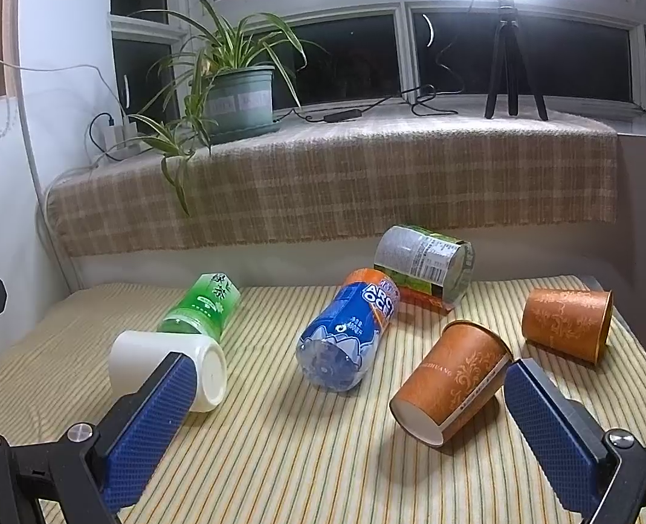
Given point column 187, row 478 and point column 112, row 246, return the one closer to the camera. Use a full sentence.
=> Of the two, point column 187, row 478 and point column 112, row 246, the one nearest the camera is point column 187, row 478.
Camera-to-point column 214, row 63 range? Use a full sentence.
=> The estimated depth of point column 214, row 63 from the camera is 509 millimeters.
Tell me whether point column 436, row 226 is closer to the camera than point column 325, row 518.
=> Nope.
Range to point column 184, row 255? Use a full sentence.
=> Along the camera's viewing axis, point column 184, row 255 is 551 millimeters out.
